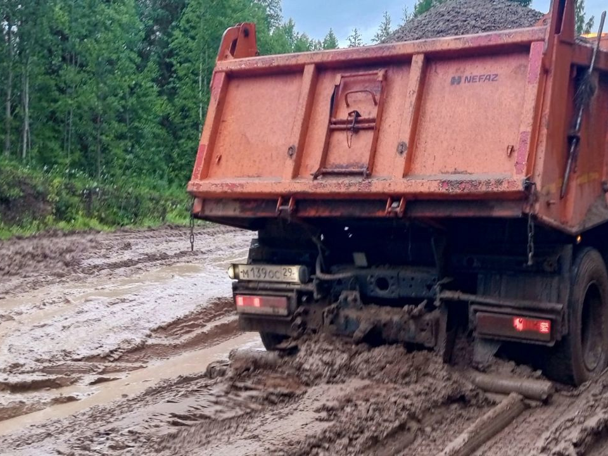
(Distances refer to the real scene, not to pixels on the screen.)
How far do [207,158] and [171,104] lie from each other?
2312 centimetres

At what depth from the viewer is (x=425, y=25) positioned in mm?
6762

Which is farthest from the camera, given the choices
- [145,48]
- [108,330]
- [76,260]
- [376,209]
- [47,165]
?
[145,48]

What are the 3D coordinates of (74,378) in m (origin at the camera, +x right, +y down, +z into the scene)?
(-1.80, 1.19, 6.38)

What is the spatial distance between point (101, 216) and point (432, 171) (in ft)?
43.9

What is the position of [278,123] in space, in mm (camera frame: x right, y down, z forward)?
(-180, -742, 5649)

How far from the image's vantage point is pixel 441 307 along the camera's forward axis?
5282 mm

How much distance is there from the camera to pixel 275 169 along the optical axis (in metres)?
5.52

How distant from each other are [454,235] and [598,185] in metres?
1.19

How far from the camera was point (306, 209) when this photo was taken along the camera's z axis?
530 cm

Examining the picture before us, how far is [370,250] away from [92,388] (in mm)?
2402

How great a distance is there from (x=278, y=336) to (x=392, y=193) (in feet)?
6.22

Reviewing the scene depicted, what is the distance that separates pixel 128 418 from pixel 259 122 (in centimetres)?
226

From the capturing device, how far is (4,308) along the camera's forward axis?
339 inches

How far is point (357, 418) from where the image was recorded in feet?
14.5

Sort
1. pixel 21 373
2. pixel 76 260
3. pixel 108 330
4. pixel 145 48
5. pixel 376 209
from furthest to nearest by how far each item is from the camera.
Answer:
1. pixel 145 48
2. pixel 76 260
3. pixel 108 330
4. pixel 21 373
5. pixel 376 209

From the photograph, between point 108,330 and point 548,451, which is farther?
point 108,330

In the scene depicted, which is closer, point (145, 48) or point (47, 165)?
point (47, 165)

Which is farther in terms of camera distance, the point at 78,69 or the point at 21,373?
the point at 78,69

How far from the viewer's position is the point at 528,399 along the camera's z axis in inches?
198

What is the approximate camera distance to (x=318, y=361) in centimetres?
535

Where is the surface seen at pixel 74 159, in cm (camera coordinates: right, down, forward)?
(-712, -212, 2523)

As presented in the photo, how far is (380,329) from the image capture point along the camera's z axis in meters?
5.42
